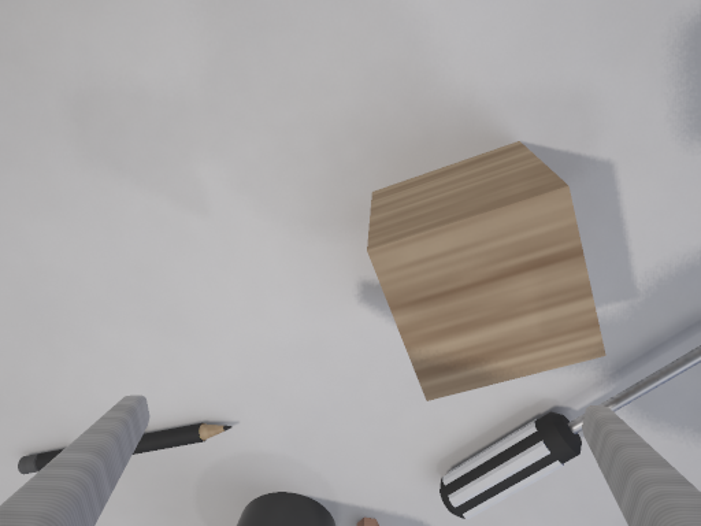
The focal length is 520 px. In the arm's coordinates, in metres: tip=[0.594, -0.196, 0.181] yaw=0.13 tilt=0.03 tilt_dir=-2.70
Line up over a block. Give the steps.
Block: pixel (483, 271)
Where the gripper would land: (372, 258)
Offset right in the picture: about 0.029 m
Offset up in the picture: about 0.020 m (measured parallel to the ground, though from here the point appears below the landing spot)
Picture right, in the arm's axes = (cos(yaw), sin(yaw)) = (cos(0.13), sin(0.13)) = (0.992, 0.130)
Picture up, in the arm's axes = (-sin(yaw), cos(yaw)) = (-0.130, 0.992)
Move = offset right * picture right + offset up * picture up = 0.029 * (0.992, 0.130) + 0.020 * (-0.130, 0.992) = (0.026, 0.024) m
Goal = tip + move = (0.594, -0.196) + (0.026, 0.024) = (0.620, -0.172) m
Distance to move = sqrt(0.026^2 + 0.024^2) = 0.035 m
Lined up already (within 0.02 m)? 0.035 >= 0.02, so no
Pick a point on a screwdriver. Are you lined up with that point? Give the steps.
Screwdriver: pixel (536, 449)
Where the gripper would land: (372, 258)
Offset right in the picture: about 0.063 m
Offset up in the picture: about -0.070 m
Picture right, in the arm's axes = (cos(yaw), sin(yaw)) = (cos(0.13), sin(0.13)) = (0.992, 0.130)
Picture up, in the arm's axes = (-sin(yaw), cos(yaw)) = (-0.130, 0.992)
Move = offset right * picture right + offset up * picture up = 0.063 * (0.992, 0.130) + (-0.070) * (-0.130, 0.992) = (0.072, -0.061) m
Goal = tip + move = (0.594, -0.196) + (0.072, -0.061) = (0.666, -0.257) m
Distance to move = sqrt(0.072^2 + (-0.061)^2) = 0.094 m
Lined up (within 0.02 m)? 0.094 >= 0.02, so no
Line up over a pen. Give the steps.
Pen: pixel (145, 444)
Where the gripper would land: (372, 258)
Offset right in the picture: about -0.096 m
Offset up in the picture: about -0.086 m
Picture right, in the arm's axes = (cos(yaw), sin(yaw)) = (cos(0.13), sin(0.13)) = (0.992, 0.130)
Picture up, in the arm's axes = (-sin(yaw), cos(yaw)) = (-0.130, 0.992)
Move = offset right * picture right + offset up * picture up = -0.096 * (0.992, 0.130) + (-0.086) * (-0.130, 0.992) = (-0.084, -0.098) m
Goal = tip + move = (0.594, -0.196) + (-0.084, -0.098) = (0.510, -0.294) m
Distance to move = sqrt((-0.084)^2 + (-0.098)^2) = 0.129 m
Lined up already (within 0.02 m)? 0.129 >= 0.02, so no
